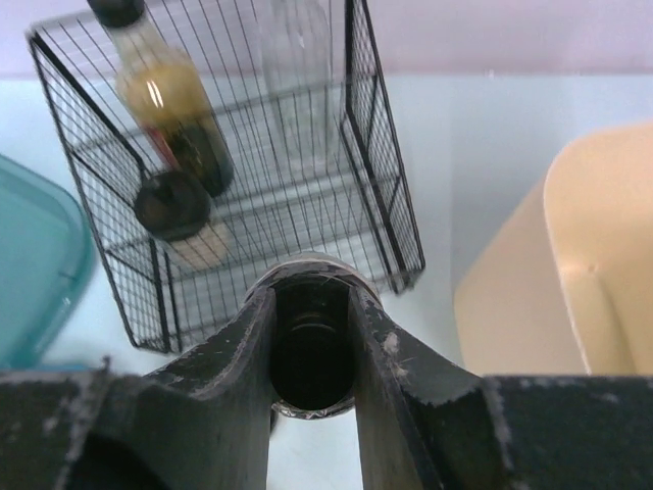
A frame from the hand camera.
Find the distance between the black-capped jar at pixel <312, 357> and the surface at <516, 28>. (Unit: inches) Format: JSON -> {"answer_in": 21.3}
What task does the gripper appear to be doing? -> Moving a container near a wire basket
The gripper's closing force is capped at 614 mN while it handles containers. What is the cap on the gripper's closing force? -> The gripper's closing force is capped at 614 mN.
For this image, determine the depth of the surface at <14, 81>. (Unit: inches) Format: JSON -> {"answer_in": 23.5}
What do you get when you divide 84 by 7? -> Dividing 84 by 7 gives 12.
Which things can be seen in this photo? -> Wire basket, bottles, dark-lidded containers, beige bin, teal tray, gripper
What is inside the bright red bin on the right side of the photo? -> The bin on the right is beige, not red
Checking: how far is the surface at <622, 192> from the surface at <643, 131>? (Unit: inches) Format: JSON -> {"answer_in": 3.8}
